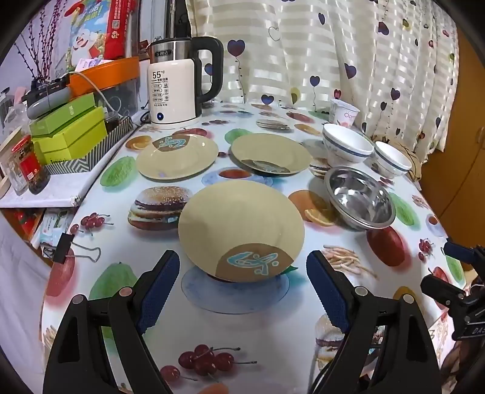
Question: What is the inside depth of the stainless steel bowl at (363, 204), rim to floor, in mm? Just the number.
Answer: 34

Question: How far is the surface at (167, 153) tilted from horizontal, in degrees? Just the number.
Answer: 6

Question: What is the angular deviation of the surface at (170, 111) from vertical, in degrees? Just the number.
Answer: 2

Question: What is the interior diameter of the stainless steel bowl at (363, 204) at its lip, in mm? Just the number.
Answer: 114

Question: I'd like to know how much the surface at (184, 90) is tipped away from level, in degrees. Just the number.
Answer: 88

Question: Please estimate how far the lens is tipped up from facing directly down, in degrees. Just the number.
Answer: 46

